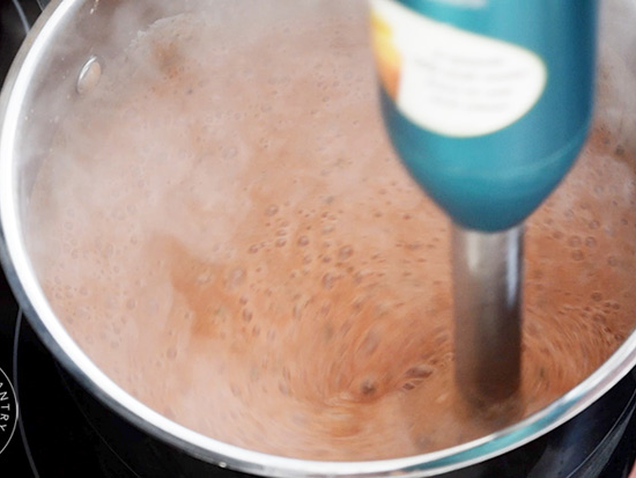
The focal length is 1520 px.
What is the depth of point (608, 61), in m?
0.721
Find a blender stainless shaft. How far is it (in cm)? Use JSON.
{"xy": [487, 313], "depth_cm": 58.0}
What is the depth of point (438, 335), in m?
0.729
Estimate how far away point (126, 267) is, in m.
0.760
